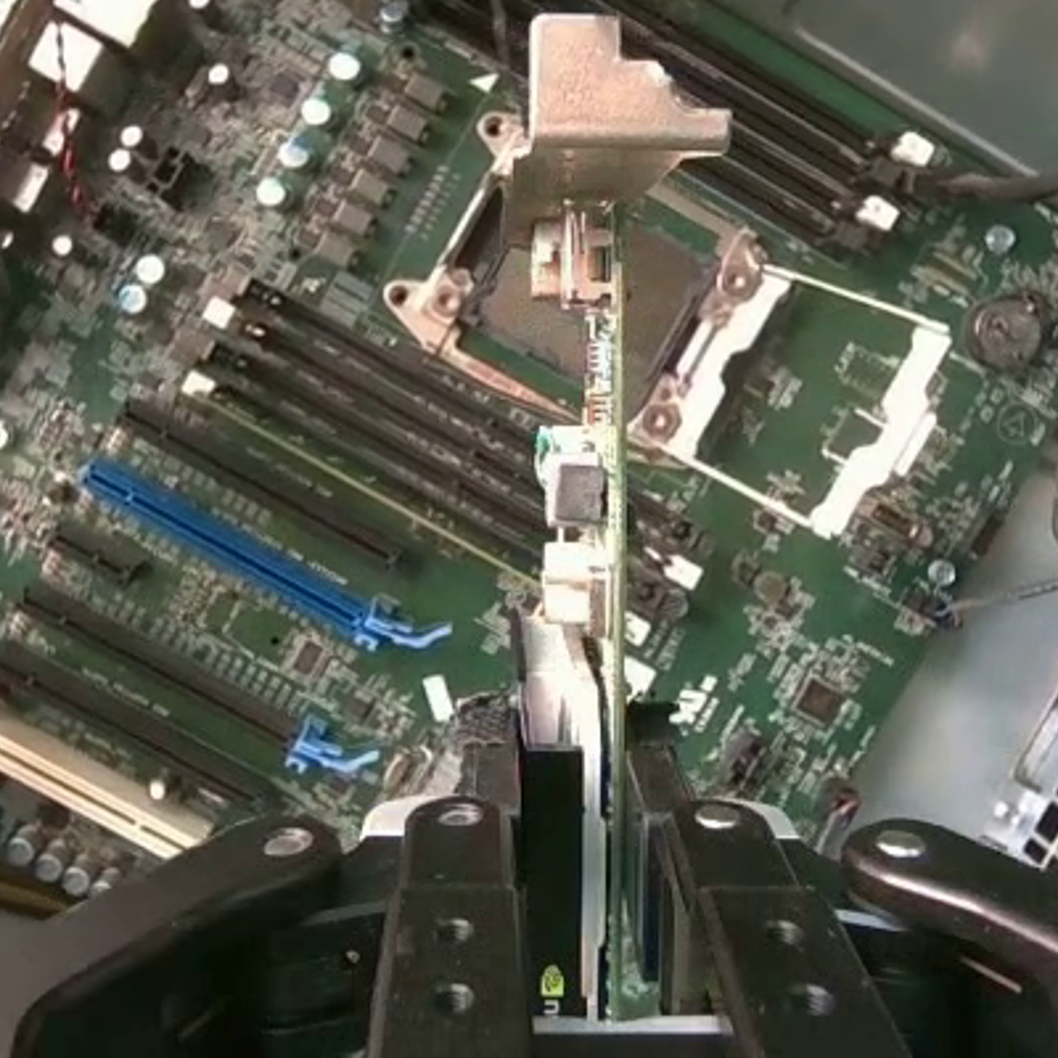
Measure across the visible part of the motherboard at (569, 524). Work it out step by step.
Physical span ≈ 29.4 cm
Edge pixels: (13, 238), (897, 692)
Span in pixels = √((897 − 13)² + (692 − 238)²) = 994 px
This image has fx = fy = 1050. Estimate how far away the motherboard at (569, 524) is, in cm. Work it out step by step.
Distance = focal length × physical span ÷ span in pixels = 1050 × 29.4 ÷ 994 = 31.1 cm
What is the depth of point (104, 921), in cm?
8.7
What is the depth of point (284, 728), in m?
0.304
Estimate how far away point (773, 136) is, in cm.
30.1
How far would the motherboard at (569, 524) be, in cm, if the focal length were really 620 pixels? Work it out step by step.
Distance = focal length × physical span ÷ span in pixels = 620 × 29.4 ÷ 994 = 18.3 cm
